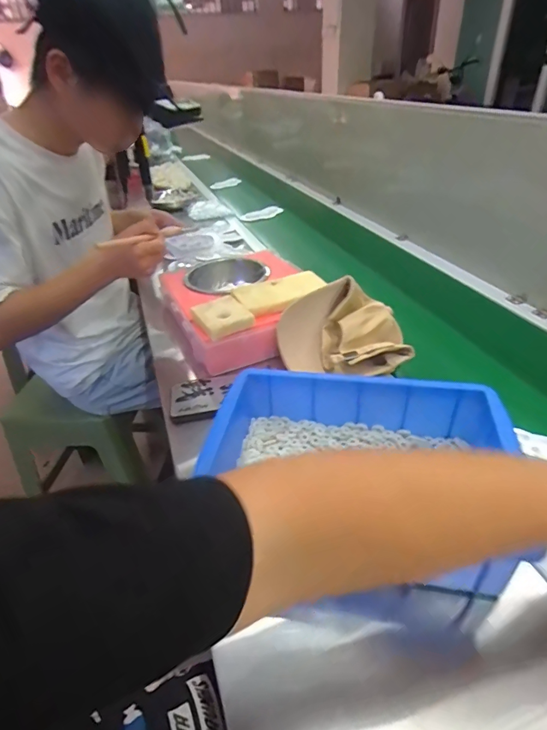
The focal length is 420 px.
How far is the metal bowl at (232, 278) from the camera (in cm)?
83.6
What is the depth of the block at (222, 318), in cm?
65.9
